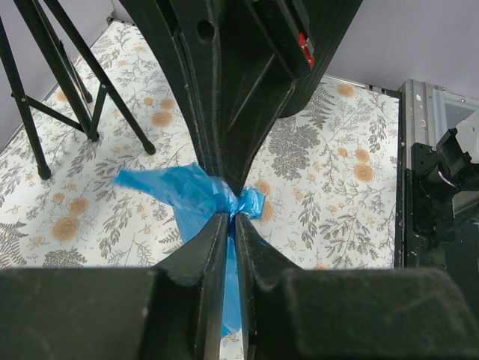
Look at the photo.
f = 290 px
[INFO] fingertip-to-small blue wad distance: 2 cm
